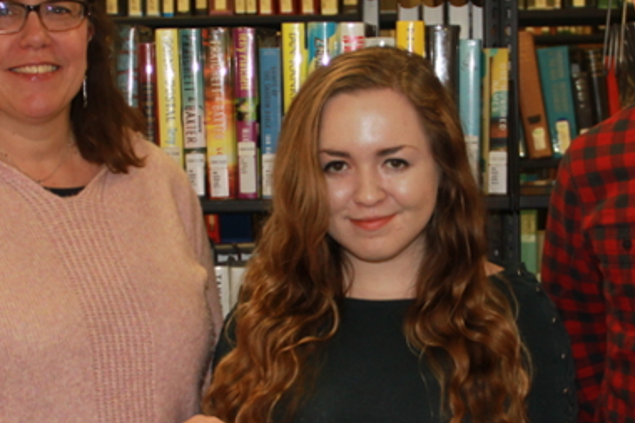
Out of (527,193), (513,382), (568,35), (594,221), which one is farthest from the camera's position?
(568,35)

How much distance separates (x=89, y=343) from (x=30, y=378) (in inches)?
3.9

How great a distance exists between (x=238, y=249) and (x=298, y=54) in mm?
522

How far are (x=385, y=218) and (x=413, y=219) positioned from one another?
0.05 meters

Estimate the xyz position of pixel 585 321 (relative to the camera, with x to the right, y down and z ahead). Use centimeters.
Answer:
(52, 21, 190)

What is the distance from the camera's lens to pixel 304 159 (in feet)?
5.17

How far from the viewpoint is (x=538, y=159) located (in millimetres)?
2401

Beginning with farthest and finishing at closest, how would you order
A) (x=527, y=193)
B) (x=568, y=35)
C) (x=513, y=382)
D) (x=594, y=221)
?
(x=568, y=35), (x=527, y=193), (x=594, y=221), (x=513, y=382)

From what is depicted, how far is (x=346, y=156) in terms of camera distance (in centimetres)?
154

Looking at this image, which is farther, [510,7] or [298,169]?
[510,7]

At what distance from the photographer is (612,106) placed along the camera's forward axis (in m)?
2.38

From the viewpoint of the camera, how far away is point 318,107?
5.17 feet

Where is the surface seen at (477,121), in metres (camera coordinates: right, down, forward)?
(0.37, -0.21, 2.32)

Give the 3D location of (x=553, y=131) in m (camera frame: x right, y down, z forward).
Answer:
(0.57, -0.19, 2.41)

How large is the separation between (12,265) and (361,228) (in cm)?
54

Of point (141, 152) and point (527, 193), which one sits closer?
point (141, 152)

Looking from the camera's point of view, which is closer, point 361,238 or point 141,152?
point 361,238

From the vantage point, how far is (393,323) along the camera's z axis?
1.55 meters

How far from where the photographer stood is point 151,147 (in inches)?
73.0

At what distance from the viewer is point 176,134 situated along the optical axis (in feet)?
7.82

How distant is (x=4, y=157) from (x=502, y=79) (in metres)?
1.17

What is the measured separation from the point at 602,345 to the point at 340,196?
0.69 meters

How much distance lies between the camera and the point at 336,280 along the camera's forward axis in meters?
1.61
